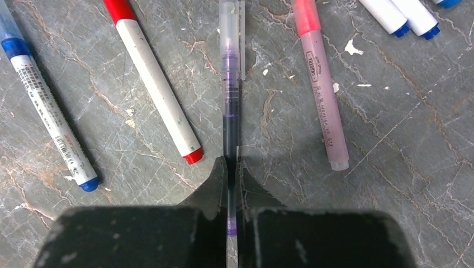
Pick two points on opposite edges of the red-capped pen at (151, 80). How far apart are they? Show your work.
Actual size ≈ 1.3 cm
Edges: (144, 84), (164, 74)
Size in pixels = sqrt((164 - 144)^2 + (84 - 74)^2) = 22 px
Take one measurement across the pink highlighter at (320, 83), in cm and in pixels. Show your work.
Actual size ≈ 1.1 cm
Edges: (312, 86), (332, 81)
Size in pixels = sqrt((332 - 312)^2 + (86 - 81)^2) = 21 px
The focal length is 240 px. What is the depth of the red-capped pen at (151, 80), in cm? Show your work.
Distance from the camera = focal length * actual size / size in pixels = 240 * 1.3 / 22 = 14.2 cm
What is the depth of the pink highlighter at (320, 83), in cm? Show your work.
Distance from the camera = focal length * actual size / size in pixels = 240 * 1.1 / 21 = 12.6 cm
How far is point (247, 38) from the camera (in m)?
0.14
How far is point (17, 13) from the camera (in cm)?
15.2
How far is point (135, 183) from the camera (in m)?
0.16
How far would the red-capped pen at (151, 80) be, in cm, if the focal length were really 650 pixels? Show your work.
Distance from the camera = focal length * actual size / size in pixels = 650 * 1.3 / 22 = 38.4 cm
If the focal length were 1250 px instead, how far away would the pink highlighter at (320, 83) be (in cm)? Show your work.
Distance from the camera = focal length * actual size / size in pixels = 1250 * 1.1 / 21 = 65.5 cm
